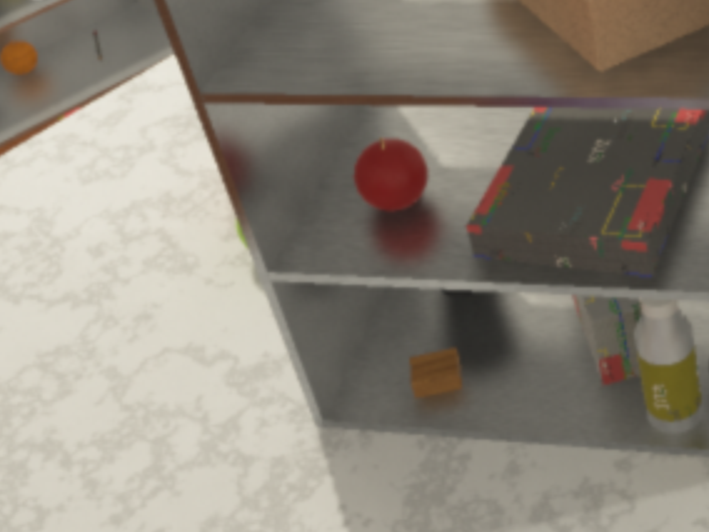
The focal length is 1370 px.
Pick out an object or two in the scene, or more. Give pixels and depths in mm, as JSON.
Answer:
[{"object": "bottle", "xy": [667, 365], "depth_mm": 1090}, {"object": "block", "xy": [435, 373], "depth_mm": 1243}]

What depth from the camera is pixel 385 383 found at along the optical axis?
4.188 ft

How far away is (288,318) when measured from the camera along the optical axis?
1189 mm

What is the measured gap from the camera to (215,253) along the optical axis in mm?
1503

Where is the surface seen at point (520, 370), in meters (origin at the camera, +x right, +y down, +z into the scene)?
(0.150, 0.096, 1.243)

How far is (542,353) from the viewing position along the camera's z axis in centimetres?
125.2

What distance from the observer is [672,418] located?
1130mm

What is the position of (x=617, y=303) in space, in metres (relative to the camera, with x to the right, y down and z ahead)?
(0.224, 0.034, 1.161)

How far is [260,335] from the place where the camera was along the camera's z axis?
1384mm

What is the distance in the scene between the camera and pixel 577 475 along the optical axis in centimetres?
114.8

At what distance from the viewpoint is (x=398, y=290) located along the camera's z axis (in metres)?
1.369
